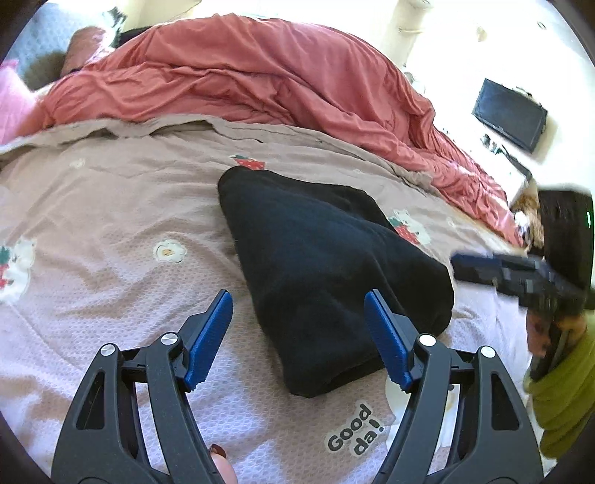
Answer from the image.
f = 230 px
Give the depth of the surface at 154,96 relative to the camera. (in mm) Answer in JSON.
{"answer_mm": 356}
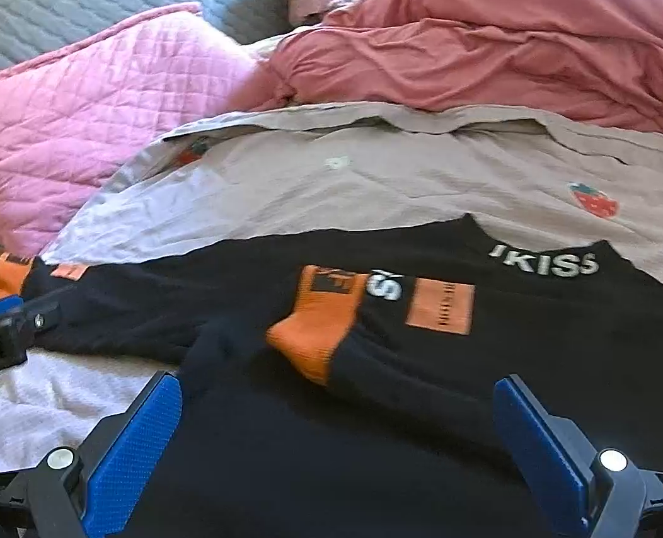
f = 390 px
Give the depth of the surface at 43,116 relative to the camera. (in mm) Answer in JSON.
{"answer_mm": 496}
